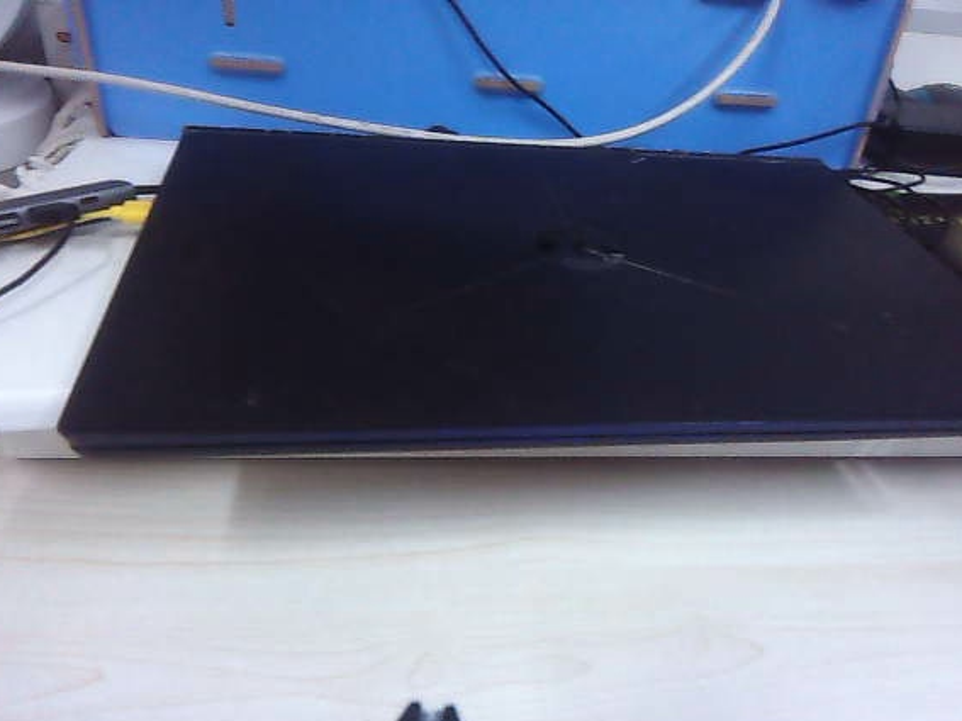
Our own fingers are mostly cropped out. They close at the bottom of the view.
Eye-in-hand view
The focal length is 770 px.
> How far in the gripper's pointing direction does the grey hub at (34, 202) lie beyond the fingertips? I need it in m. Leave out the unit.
0.258
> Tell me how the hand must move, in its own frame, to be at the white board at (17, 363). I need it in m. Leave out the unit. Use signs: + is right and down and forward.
-0.163, 0.038, 0.178
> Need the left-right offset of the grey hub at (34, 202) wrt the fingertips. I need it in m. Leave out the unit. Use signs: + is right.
-0.190
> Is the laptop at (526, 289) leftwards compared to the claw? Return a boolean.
False
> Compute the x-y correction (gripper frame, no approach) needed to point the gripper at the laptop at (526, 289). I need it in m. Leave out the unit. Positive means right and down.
0.015, 0.023
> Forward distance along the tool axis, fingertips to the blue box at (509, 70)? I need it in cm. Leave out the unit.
42.9
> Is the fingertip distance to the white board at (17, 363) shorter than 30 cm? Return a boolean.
True
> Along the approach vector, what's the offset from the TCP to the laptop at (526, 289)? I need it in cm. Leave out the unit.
21.4
